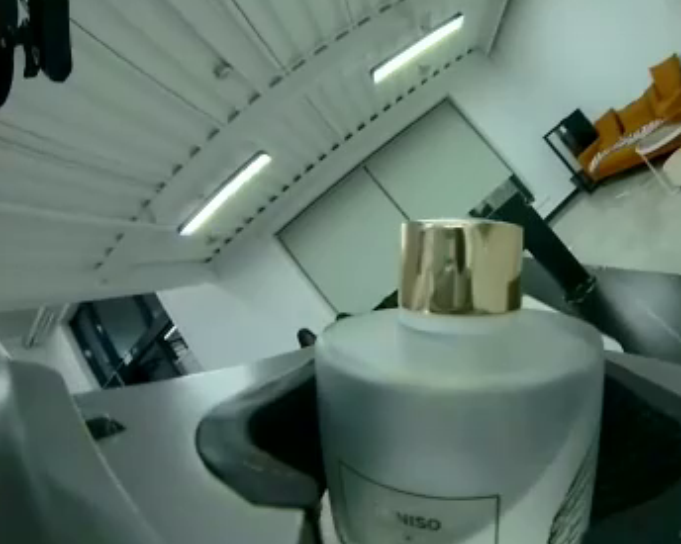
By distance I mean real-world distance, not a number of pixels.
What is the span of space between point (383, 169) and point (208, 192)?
2.464 metres

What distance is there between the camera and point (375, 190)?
4.550 meters

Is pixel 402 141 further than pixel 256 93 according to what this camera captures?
Yes

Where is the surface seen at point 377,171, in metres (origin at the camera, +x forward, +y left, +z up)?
(4.515, -0.509, 1.548)

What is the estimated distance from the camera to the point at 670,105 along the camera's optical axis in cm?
117.2

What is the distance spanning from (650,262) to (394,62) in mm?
2808

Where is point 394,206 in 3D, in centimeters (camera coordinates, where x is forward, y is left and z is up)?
(448.7, -79.3, 98.1)

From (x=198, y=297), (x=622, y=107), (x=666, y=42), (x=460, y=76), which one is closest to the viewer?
(x=666, y=42)

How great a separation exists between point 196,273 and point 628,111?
6273mm

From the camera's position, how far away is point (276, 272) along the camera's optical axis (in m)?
4.964

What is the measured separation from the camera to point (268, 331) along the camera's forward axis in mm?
5073

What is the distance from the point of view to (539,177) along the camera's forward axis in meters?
3.597

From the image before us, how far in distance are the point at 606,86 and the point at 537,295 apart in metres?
3.629

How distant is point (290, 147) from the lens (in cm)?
368.1

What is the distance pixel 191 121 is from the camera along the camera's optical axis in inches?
94.25

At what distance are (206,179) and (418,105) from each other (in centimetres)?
312.9

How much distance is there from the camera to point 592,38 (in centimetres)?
174.1

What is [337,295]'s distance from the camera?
4.893 meters

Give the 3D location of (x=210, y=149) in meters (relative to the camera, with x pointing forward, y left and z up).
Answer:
(2.760, 1.261, 1.060)

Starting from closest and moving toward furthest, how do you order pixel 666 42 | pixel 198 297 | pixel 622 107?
1. pixel 666 42
2. pixel 622 107
3. pixel 198 297

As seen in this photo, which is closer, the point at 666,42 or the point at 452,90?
the point at 666,42

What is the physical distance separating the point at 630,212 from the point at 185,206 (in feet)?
14.539
